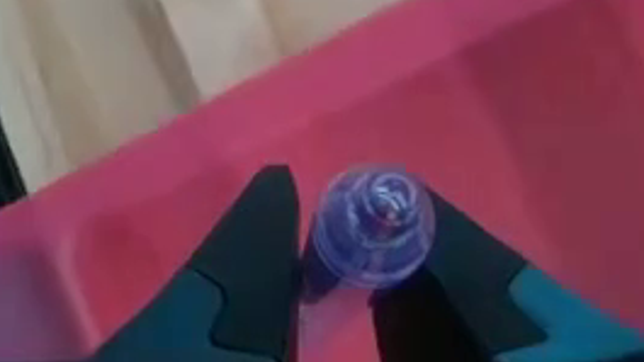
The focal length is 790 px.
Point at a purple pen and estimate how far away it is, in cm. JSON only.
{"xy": [373, 224], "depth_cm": 8.3}
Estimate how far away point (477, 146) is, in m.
0.230
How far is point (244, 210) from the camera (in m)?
0.091
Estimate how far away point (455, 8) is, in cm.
23.1
